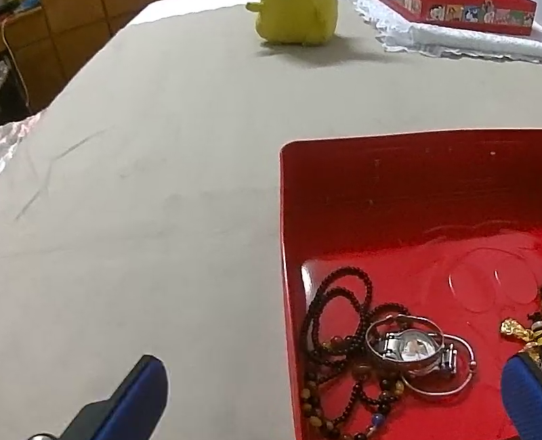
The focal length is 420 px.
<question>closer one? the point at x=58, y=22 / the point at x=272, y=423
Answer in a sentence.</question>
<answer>Pretty sure it's the point at x=272, y=423.</answer>
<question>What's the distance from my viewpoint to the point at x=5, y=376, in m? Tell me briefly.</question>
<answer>Somewhere near 0.260 metres.</answer>
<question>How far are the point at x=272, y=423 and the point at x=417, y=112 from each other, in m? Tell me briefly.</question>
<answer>Estimated: 0.366 metres.</answer>
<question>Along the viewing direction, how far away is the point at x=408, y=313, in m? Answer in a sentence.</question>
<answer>I'd say 0.262 metres.</answer>
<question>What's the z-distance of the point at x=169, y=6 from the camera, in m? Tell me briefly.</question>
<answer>Somewhere near 0.925 metres.</answer>
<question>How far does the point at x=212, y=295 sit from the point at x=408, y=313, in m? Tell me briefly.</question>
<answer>Around 0.138 metres.</answer>
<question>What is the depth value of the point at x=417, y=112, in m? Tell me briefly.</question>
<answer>Somewhere near 0.441 metres.</answer>
